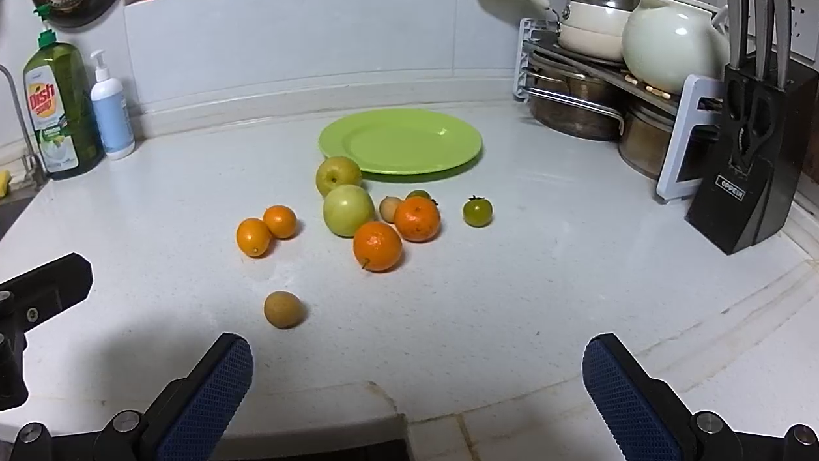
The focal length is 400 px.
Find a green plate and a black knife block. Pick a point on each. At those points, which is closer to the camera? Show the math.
Green plate: pixel (396, 142), depth ~ 56.4 cm
Black knife block: pixel (739, 207), depth ~ 34.4 cm
Comparison: 34.4 < 56.4
Closer to the camera: black knife block
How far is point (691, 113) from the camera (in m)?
0.375
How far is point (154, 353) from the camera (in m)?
0.247
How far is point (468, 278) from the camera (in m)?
0.338
